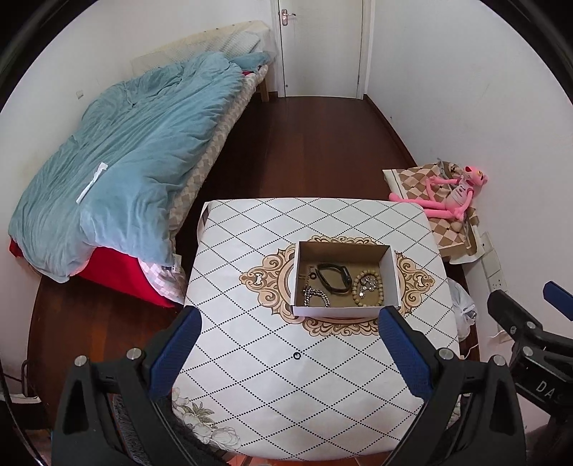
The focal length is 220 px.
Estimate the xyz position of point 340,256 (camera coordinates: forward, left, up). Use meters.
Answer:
(0.424, -0.102, -0.024)

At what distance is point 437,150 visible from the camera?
3.050ft

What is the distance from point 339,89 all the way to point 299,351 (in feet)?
8.194

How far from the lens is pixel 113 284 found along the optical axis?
63.0 centimetres

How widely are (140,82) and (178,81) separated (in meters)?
0.440

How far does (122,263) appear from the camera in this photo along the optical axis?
1.624 feet

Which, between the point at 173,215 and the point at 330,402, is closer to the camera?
the point at 330,402

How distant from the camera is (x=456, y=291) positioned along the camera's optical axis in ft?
2.229

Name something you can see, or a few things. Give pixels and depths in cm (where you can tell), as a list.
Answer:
- silver chain [315, 296]
- blue duvet [129, 154]: 45.3 cm
- table [251, 394]: 31.4 cm
- small ring [312, 276]
- black band [332, 279]
- white door [321, 47]

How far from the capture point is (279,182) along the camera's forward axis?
1244mm

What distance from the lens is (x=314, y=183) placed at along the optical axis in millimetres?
1233

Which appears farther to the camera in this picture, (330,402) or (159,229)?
(159,229)

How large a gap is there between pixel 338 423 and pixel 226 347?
0.247 metres

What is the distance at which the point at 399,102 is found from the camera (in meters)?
1.261

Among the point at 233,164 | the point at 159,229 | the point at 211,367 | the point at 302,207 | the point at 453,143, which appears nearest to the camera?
the point at 211,367

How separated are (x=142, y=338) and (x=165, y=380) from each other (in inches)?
40.66

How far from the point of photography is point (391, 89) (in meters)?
1.322

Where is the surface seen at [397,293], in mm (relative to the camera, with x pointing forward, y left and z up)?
(330, -183, -84)
